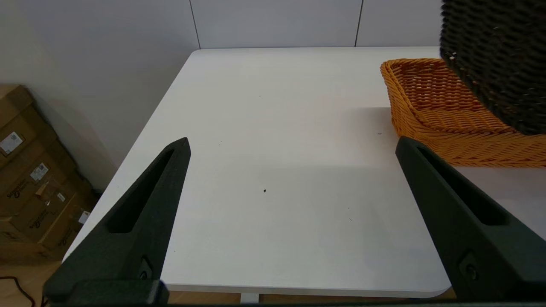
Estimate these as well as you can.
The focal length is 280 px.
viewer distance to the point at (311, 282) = 11.1 inches
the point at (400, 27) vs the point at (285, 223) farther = The point at (400, 27)
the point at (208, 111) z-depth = 19.6 inches
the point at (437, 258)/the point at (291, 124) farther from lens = The point at (291, 124)
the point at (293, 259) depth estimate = 11.8 inches
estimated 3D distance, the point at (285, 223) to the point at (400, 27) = 23.2 inches
